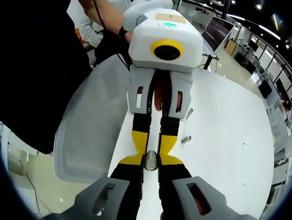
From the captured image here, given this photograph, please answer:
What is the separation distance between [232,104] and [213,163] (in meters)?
0.36

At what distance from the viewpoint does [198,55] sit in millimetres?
72

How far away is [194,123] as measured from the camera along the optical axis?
35.3 centimetres

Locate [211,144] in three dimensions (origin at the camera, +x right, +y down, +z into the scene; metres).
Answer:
(0.249, 0.133, 0.306)

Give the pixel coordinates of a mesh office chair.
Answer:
(88, 132)

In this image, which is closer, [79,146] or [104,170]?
[79,146]

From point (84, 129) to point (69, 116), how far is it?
0.07 m

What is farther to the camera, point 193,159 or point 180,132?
point 180,132

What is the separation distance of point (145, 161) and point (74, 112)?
0.766 ft

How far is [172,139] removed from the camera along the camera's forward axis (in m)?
0.12

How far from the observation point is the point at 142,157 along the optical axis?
0.348 ft

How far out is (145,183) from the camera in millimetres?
245

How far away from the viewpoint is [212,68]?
197.2 cm

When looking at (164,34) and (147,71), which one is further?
(147,71)

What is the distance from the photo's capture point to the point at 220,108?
395 millimetres

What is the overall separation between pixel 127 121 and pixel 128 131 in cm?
3.8

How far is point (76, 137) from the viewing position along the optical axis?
228mm

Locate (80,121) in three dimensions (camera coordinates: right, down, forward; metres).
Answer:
(-0.195, 0.032, 0.251)
